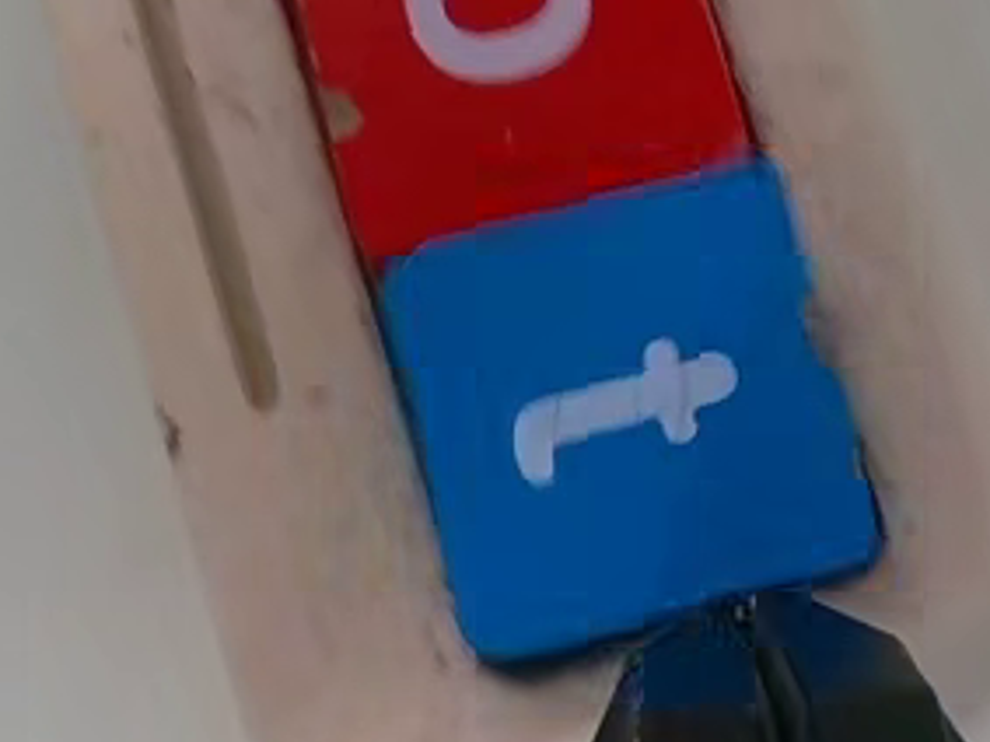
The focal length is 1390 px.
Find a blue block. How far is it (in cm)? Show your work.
Pixel: (634, 428)
Edges: (574, 208), (680, 611)
Apparent size = √((680 − 574)² + (611 − 208)²) = 417 px
True size ≈ 3.2 cm
Distance = focal length × true size ÷ apparent size = 1390 × 3.2 ÷ 417 = 10.7 cm
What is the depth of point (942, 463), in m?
0.110
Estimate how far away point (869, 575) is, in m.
0.105
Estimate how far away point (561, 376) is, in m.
0.103
